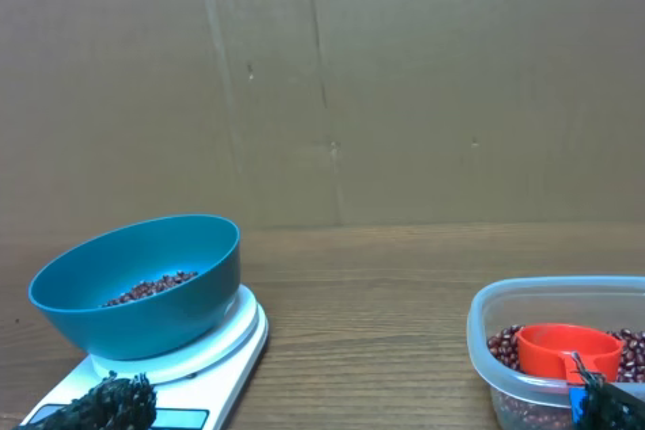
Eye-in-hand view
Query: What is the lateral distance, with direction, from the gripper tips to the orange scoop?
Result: 151 millimetres to the right.
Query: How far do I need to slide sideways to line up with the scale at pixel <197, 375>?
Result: 138 millimetres to the left.
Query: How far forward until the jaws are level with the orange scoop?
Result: ~161 millimetres.
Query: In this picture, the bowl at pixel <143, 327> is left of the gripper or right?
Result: Left.
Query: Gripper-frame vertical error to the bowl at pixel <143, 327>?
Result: 117 millimetres down.
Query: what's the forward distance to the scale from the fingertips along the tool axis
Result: ~200 millimetres.
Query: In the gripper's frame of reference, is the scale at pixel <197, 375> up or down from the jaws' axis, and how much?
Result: 169 millimetres down.
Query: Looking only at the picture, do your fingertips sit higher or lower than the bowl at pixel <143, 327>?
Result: Lower.
